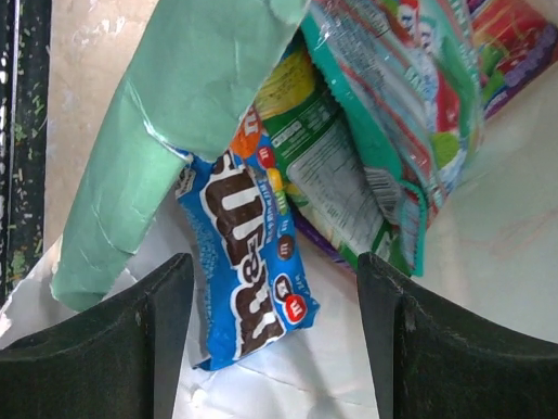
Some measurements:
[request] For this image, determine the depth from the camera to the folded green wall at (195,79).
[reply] roughly 6.8 cm
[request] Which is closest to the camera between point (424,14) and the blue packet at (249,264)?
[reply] the blue packet at (249,264)
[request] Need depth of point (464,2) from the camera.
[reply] roughly 22.5 cm
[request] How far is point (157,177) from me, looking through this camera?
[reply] roughly 7.8 cm
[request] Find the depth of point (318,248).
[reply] roughly 20.9 cm
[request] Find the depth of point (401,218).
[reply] roughly 19.7 cm
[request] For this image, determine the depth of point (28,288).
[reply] roughly 10.1 cm
